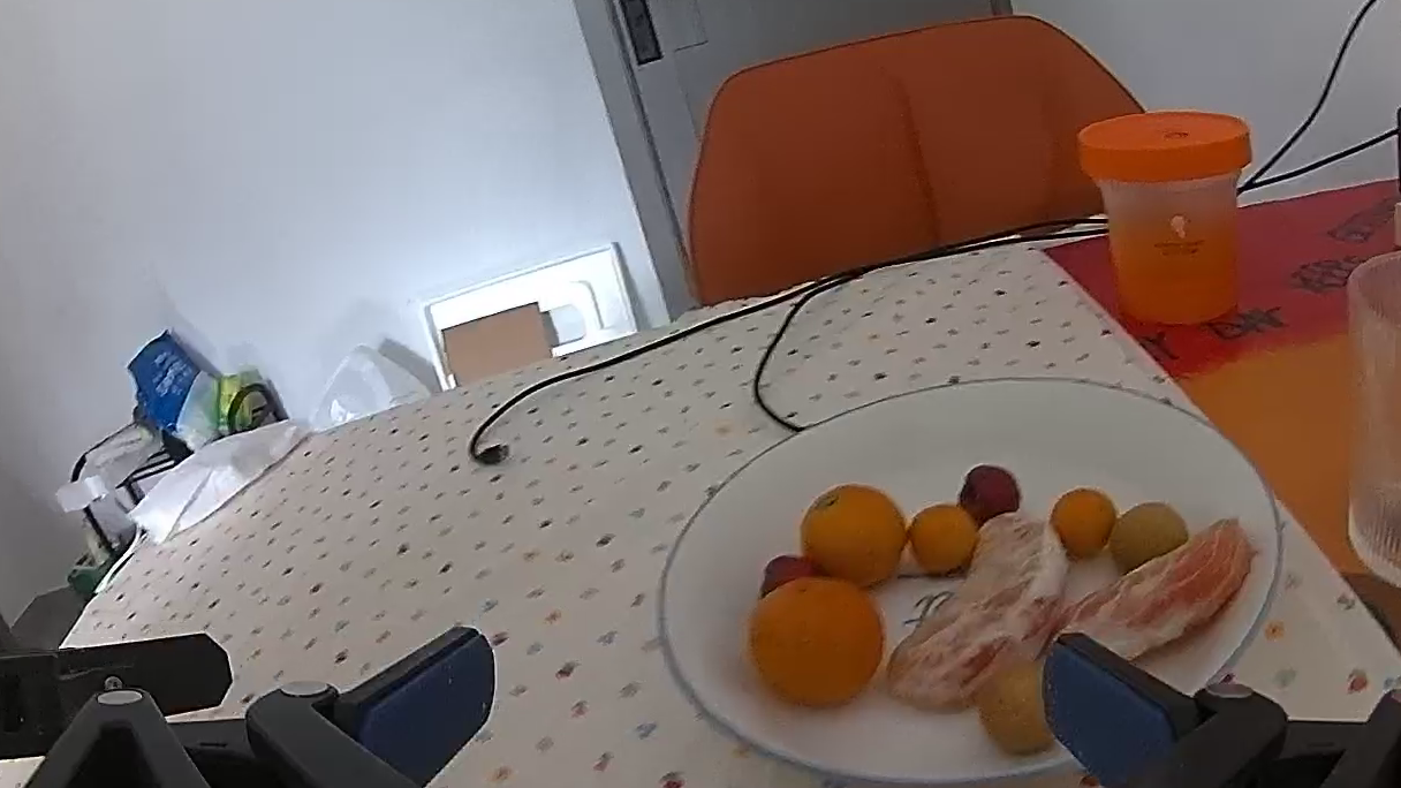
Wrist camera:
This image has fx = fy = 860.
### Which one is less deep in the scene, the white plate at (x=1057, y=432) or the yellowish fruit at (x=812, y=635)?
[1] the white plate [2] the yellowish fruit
[2]

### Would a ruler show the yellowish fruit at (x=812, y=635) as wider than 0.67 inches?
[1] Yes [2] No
[1]

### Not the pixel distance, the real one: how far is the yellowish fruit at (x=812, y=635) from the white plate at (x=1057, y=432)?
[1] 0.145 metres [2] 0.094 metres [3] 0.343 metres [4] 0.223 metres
[1]

